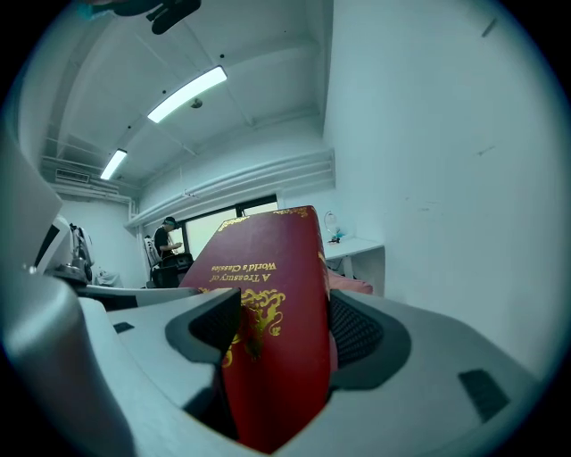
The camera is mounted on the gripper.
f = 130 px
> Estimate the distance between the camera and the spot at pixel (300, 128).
7.0 ft.
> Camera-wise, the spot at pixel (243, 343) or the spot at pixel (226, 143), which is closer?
The spot at pixel (243, 343).
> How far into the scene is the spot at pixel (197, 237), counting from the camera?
9.4 ft.
